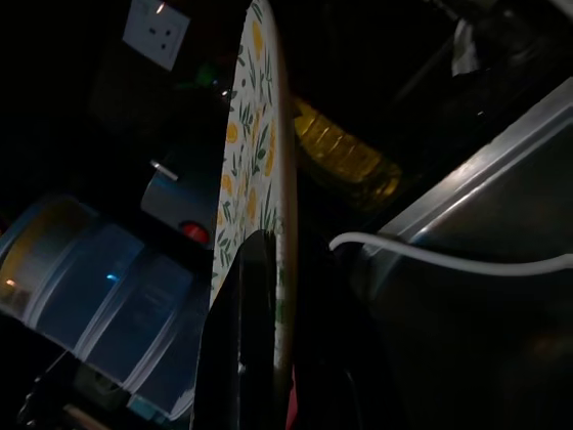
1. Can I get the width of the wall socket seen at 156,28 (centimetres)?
about 8.0 centimetres
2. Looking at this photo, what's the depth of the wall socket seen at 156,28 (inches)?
about 21.3 inches
